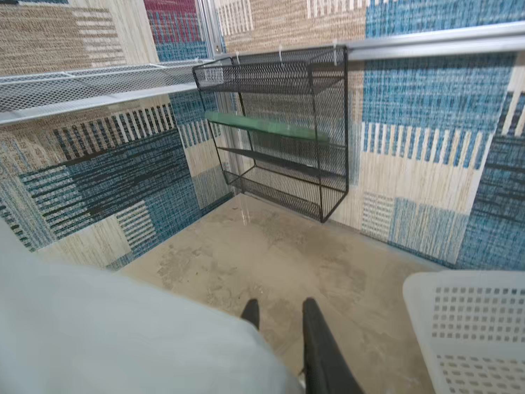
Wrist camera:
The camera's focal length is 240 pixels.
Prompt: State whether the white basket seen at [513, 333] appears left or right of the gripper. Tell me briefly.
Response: Easy: right.

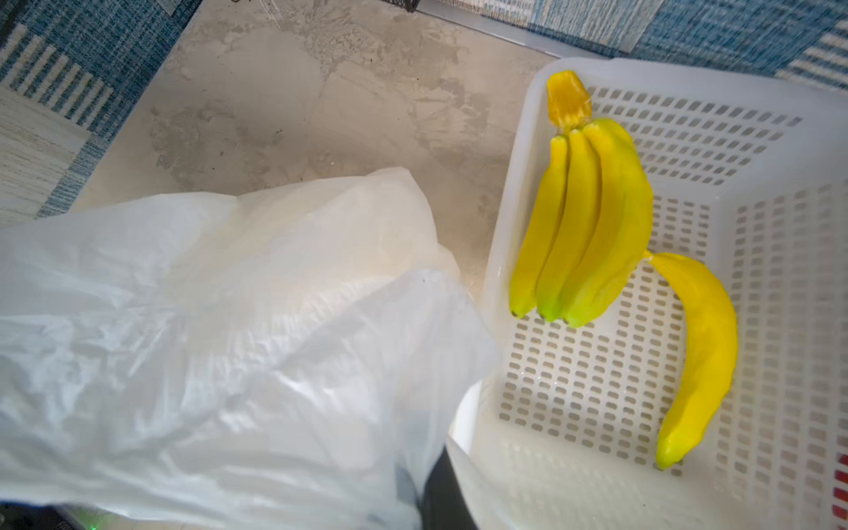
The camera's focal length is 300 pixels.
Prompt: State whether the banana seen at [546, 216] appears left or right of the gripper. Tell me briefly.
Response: Easy: right.

